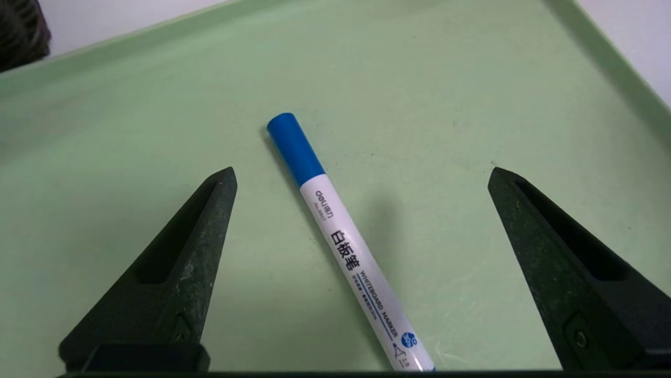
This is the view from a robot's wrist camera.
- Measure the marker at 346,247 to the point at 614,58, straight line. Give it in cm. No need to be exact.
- ~21 cm.
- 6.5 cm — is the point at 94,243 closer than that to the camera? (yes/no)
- No.
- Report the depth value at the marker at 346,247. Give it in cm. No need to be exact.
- ~15 cm.
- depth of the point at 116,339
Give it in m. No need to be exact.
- ~0.06 m.
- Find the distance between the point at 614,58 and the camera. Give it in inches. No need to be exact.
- ~8 in.
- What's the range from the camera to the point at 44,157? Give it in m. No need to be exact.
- ~0.17 m.
